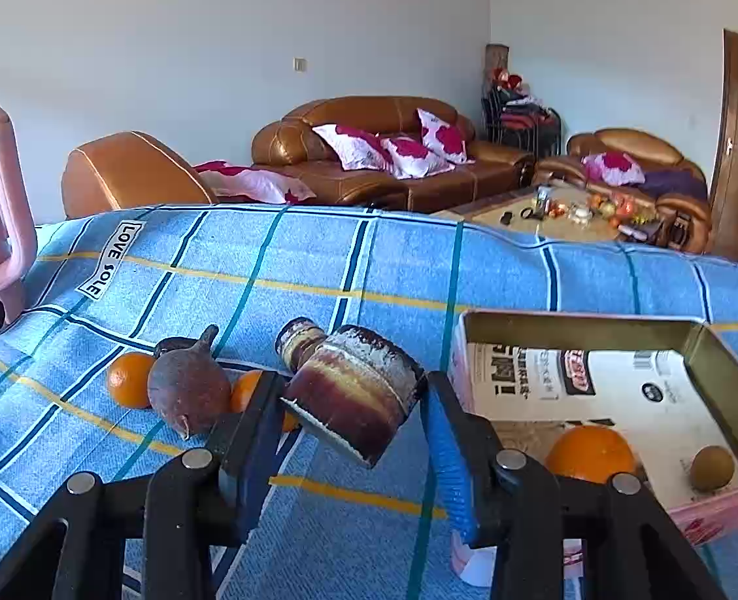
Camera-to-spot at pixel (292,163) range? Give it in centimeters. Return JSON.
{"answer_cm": 218.8}
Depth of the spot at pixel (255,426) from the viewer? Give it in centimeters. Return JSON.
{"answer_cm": 8.7}
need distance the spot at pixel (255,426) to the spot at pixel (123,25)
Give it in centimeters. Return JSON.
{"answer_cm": 238.7}
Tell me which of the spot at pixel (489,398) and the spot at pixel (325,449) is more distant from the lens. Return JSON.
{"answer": "spot at pixel (489,398)"}
